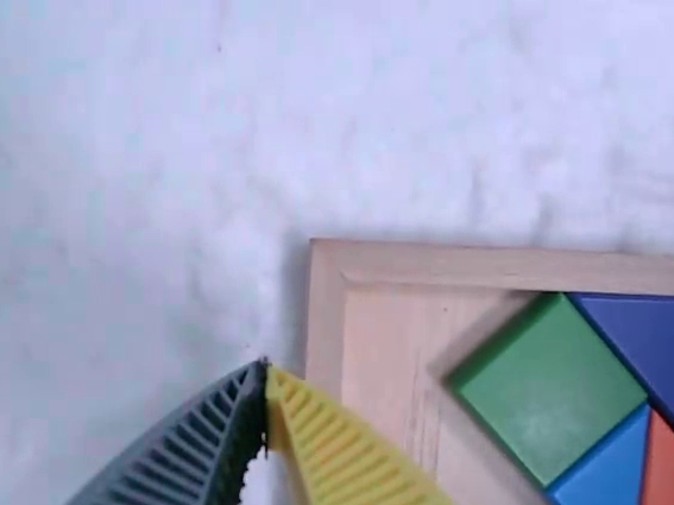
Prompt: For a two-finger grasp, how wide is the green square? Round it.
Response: About 3 centimeters.

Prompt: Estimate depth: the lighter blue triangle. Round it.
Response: About 12 centimeters.

